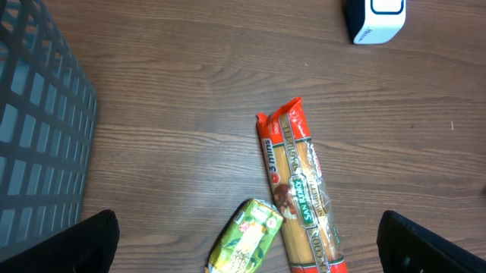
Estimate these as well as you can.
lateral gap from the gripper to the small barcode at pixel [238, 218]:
left by 0.7 centimetres
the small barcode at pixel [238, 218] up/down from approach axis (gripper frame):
down by 19.3 centimetres
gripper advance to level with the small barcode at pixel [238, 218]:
20.0 centimetres
